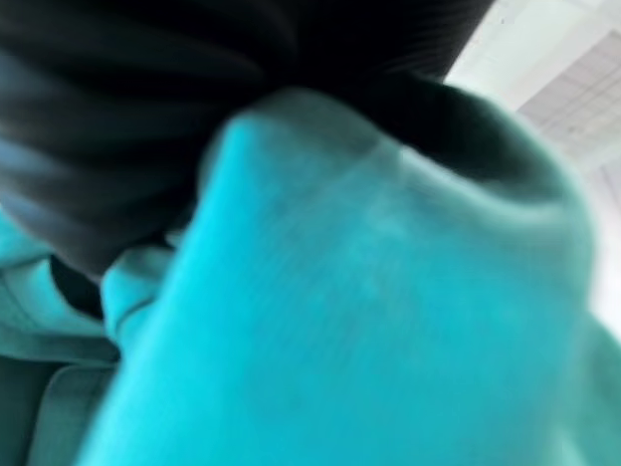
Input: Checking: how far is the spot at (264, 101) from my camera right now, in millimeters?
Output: Roughly 62 millimeters.
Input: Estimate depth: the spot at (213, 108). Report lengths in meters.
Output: Roughly 0.062 meters.
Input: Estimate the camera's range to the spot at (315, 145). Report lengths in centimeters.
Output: Roughly 6.2 centimeters.
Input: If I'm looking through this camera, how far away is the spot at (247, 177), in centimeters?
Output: Roughly 5.7 centimeters.
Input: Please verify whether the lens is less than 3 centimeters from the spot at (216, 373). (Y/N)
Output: N.
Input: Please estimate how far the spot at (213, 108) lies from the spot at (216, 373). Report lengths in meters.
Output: Roughly 0.049 meters.
